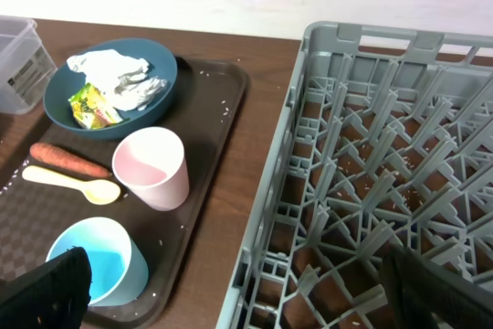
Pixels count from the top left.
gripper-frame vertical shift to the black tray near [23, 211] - down by 5.8 inches
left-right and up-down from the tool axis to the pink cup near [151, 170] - left by 3.8 inches, down by 3.4 inches
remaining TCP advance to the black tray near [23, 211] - 9.8 inches
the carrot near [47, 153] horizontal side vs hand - left
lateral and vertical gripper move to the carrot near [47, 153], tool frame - left by 9.9 inches, down by 3.3 inches
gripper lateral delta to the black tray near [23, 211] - left by 10.7 inches
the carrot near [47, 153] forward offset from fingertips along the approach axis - 11.7 inches
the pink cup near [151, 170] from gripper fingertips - 11.1 inches
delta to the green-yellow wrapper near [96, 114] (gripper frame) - left by 8.2 inches, down by 1.9 inches, forward by 14.5 inches
